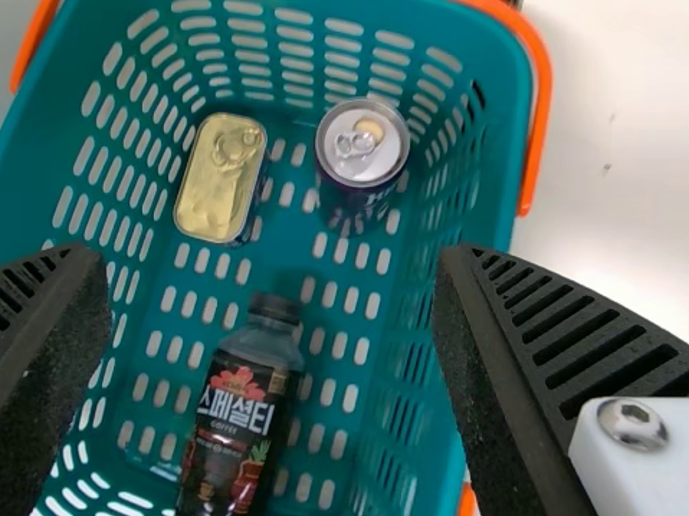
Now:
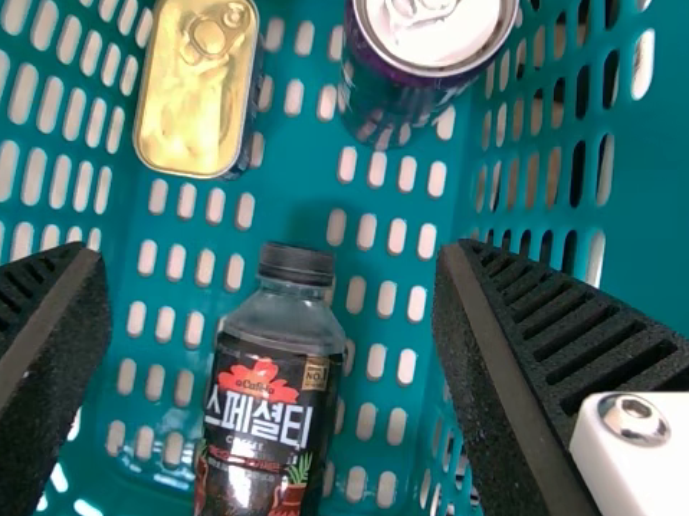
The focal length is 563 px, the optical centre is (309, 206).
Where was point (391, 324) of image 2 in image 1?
[342, 364]
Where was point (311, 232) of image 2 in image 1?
[289, 291]
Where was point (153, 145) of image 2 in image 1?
[185, 217]
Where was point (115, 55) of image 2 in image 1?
[168, 155]
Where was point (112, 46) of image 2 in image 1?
[167, 149]
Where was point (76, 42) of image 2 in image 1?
[146, 144]
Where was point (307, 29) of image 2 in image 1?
[300, 148]
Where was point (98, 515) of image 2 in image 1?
[107, 485]
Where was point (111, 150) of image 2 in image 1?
[155, 218]
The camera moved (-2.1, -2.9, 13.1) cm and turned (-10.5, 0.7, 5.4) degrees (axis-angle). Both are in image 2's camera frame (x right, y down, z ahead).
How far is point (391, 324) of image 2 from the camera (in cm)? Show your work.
In image 1: (342, 364)
Lens distortion: small
Corrected for the turn = (342, 364) rotated by (10.5, -0.7, -5.4) degrees = (344, 254)
Disparity in y = 254 - 324 = -70 px
Pixels from centre = 254 - 206 = 48 px
Depth = (focal length * move down - pixels from centre * move ahead) / disparity = (563 * (-2.9) - 48 * 13.1) / (-70) = (-1632.7 - 628.8) / (-70) = -2261.5 / (-70) = 32.3 cm
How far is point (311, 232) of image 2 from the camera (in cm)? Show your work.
In image 1: (289, 291)
Lens distortion: small
Corrected for the turn = (289, 291) rotated by (10.5, -0.7, -5.4) degrees = (286, 189)
Disparity in y = 189 - 232 = -43 px
Pixels from centre = 189 - 206 = -17 px
Depth = (focal length * move down - pixels from centre * move ahead) / disparity = (563 * (-2.9) - (-17) * 13.1) / (-43) = (-1632.7 - (-222.7)) / (-43) = -1410 / (-43) = 32.8 cm
